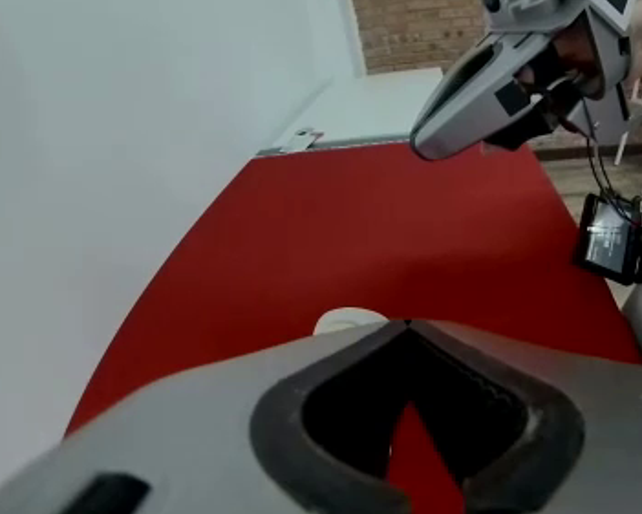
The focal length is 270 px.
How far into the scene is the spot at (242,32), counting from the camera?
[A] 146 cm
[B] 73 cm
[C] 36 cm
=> B
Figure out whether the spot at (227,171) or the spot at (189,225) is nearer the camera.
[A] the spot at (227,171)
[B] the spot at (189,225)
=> B
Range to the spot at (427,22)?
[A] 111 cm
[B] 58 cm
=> A
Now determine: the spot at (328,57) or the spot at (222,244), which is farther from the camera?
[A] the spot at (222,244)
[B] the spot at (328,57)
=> B
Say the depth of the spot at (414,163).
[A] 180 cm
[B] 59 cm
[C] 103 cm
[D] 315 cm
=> B
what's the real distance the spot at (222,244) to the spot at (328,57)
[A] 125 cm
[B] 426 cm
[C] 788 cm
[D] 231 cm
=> A
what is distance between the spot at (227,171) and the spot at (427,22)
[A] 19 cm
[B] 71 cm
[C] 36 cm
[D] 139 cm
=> D
